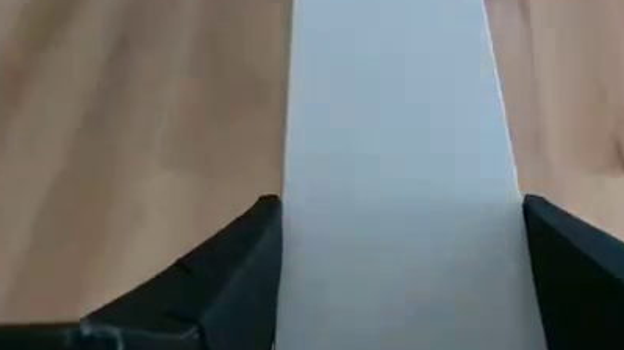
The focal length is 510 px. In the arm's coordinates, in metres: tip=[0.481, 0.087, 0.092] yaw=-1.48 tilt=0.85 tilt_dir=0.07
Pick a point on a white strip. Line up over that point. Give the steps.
White strip: at (412, 332)
Going straight down, the gripper lands at: (405, 222)
Error right in the picture ≈ -0.001 m
Error up in the picture ≈ -0.023 m
Picture right, in the arm's axes = (cos(yaw), sin(yaw)) = (cos(-1.48), sin(-1.48)) = (0.091, -0.996)
Picture up, in the arm's axes = (-sin(yaw), cos(yaw)) = (0.996, 0.091)
Move = error right × picture right + error up × picture up = -0.001 × (0.091, -0.996) + (-0.023) × (0.996, 0.091) = (-0.023, -0.001) m
Target = tip + move = (0.481, 0.087) + (-0.023, -0.001) = (0.458, 0.086) m
Distance to move = √((-0.023)² + (-0.001)²) = 0.023 m
Lined up before moving (within 0.02 m)? 0.023 ≥ 0.02, so no
